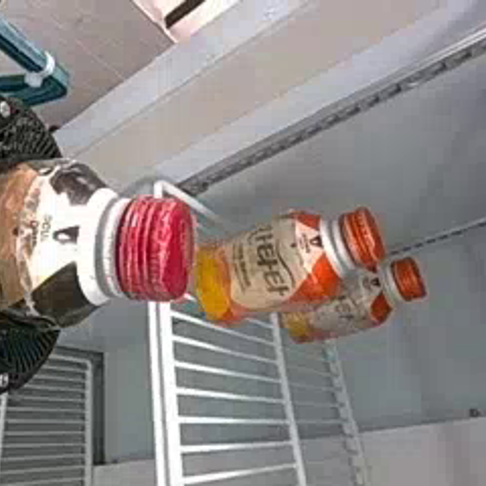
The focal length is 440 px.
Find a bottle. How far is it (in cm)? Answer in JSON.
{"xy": [276, 268], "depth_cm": 29.0}
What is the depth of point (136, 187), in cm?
36.1
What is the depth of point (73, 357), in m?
0.792
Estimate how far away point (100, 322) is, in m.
0.680
